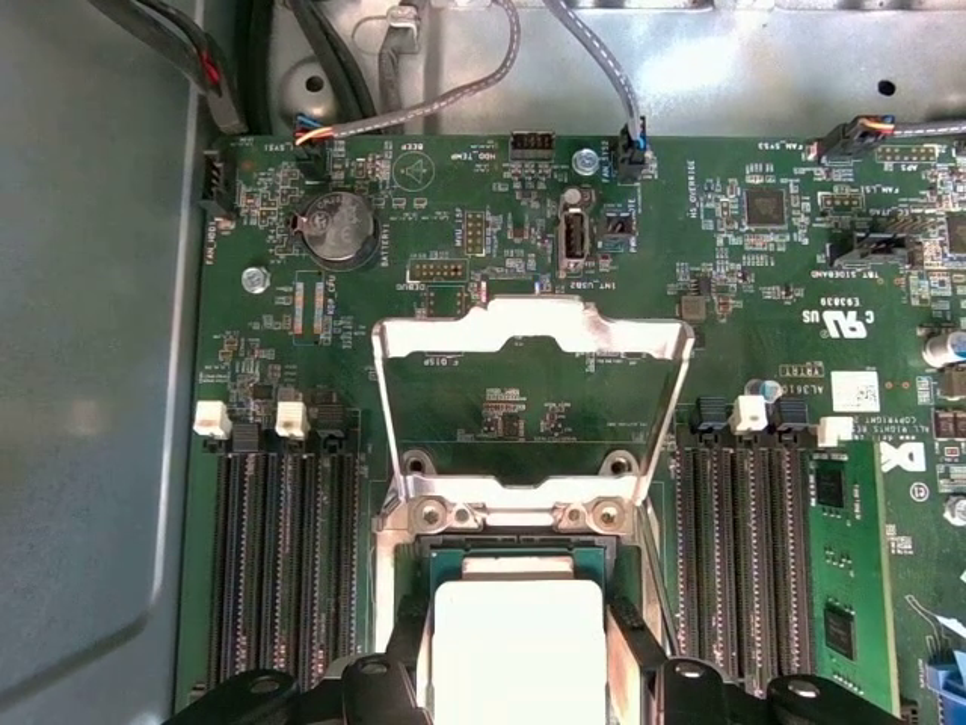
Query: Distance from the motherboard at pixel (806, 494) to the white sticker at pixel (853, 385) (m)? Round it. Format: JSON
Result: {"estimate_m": 0.04}
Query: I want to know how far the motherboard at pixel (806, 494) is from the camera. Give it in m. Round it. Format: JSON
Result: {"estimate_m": 0.16}
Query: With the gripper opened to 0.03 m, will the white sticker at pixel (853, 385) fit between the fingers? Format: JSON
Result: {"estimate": true}
